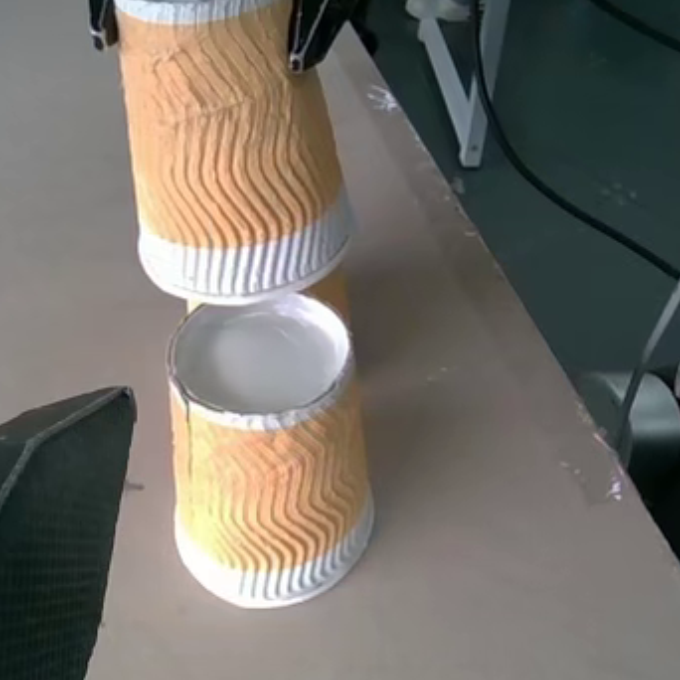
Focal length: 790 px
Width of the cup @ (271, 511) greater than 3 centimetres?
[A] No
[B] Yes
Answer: [B] Yes
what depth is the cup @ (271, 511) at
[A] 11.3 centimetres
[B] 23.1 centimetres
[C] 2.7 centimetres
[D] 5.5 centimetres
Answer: [B] 23.1 centimetres
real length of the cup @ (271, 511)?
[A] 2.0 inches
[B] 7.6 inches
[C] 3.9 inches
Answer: [C] 3.9 inches
